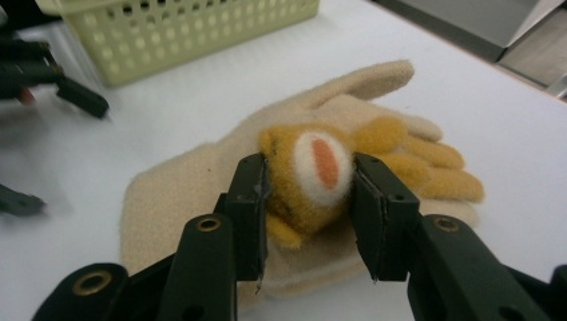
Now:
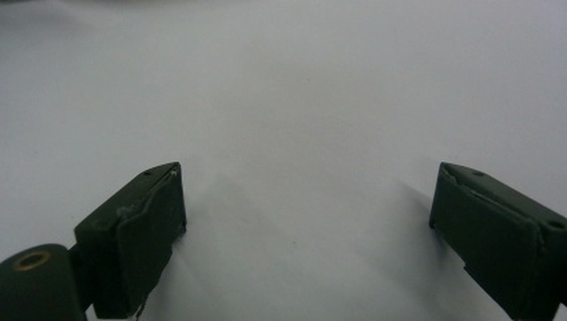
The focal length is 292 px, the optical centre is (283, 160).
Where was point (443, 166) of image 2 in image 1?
on the gripper
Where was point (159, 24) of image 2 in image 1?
[291, 305]
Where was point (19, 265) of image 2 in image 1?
on the gripper
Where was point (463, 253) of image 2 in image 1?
on the gripper
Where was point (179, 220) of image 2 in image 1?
on the gripper
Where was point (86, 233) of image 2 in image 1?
on the gripper
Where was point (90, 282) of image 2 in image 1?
on the gripper
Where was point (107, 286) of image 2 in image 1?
on the gripper
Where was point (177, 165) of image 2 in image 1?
on the gripper
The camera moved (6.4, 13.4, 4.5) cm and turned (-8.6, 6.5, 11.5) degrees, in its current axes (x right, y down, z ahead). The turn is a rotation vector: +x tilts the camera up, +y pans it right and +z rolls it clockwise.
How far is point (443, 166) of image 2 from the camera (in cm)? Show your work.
Match in image 1: it moves with the camera, so can't triangulate
Depth by eye ~ 8.4 cm
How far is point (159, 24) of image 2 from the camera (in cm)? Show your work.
Match in image 1: (291, 305)
Lens distortion: small
Corrected for the turn = (291, 305) rotated by (8.6, -6.5, -11.5) degrees = (281, 253)
Shift in y = 253 - 24 = 229 px
Pixels from centre = 253 - 160 = 93 px
Depth = (focal length * move down - pixels from centre * move ahead) / shift = (292 * 13.4 - 93 * 4.5) / 229 = (3912.8 - 418.5) / 229 = 3494.3 / 229 = 15.3 cm
